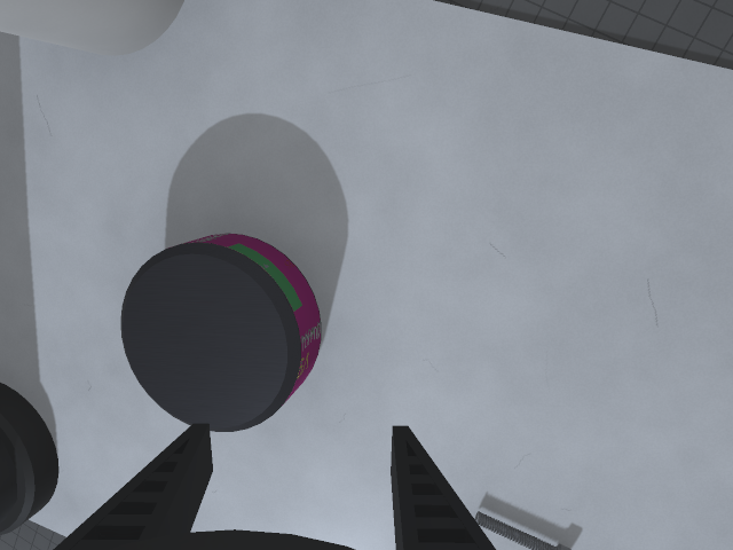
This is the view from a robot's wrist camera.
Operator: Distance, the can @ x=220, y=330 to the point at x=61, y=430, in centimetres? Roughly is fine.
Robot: Approx. 15 cm.
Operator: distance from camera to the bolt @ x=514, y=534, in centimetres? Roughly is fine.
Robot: Approx. 25 cm.
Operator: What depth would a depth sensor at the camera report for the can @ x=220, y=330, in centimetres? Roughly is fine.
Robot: Approx. 23 cm.
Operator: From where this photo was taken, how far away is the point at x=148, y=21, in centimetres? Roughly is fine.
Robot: Approx. 23 cm.
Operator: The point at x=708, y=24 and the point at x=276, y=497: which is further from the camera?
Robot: The point at x=276, y=497.
